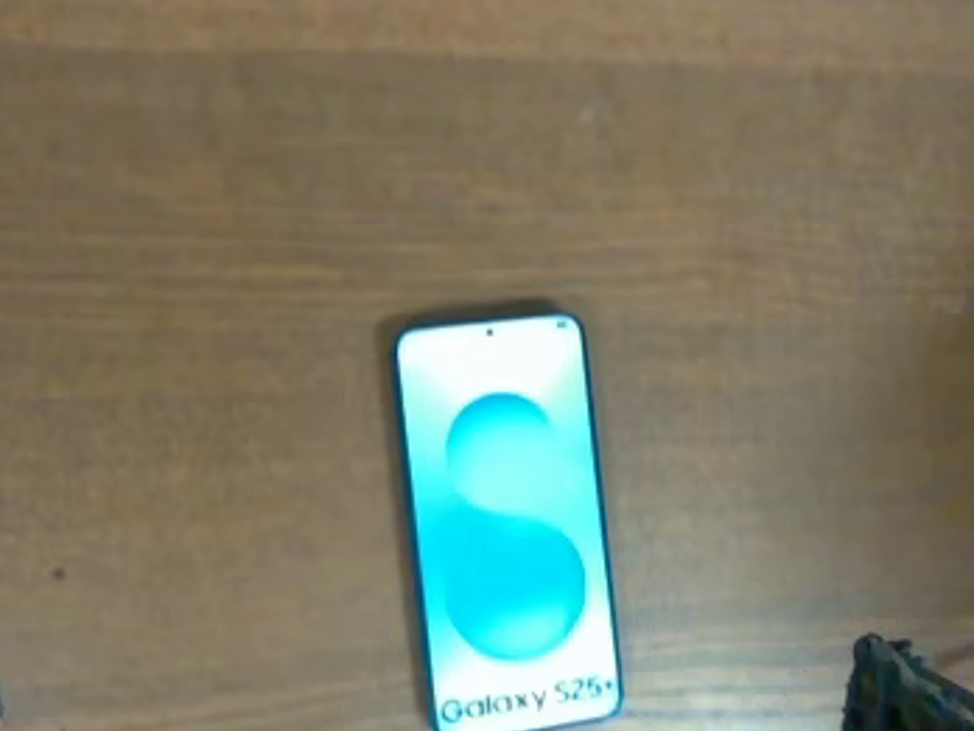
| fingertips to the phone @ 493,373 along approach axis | 24 centimetres |
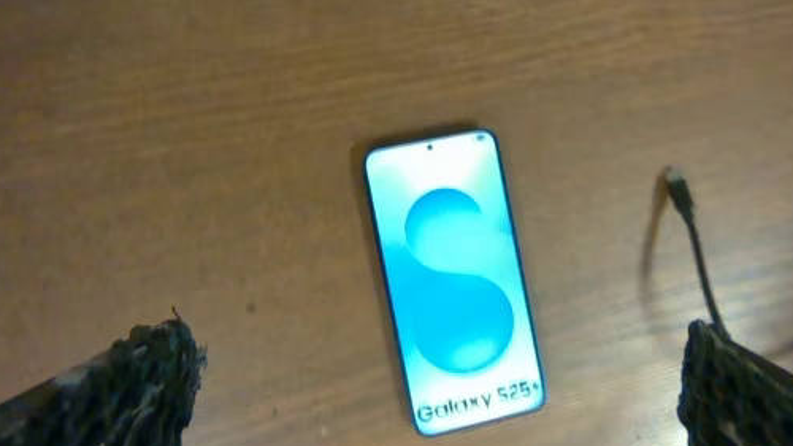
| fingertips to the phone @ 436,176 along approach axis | 18 centimetres |
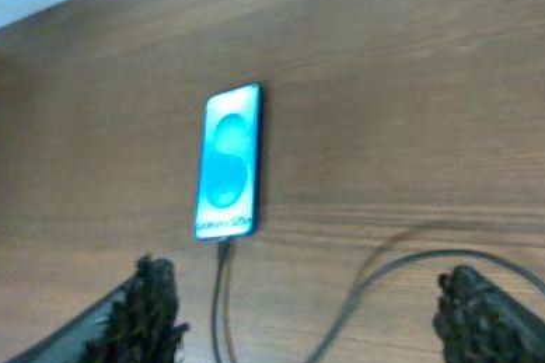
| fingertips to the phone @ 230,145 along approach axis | 35 centimetres |
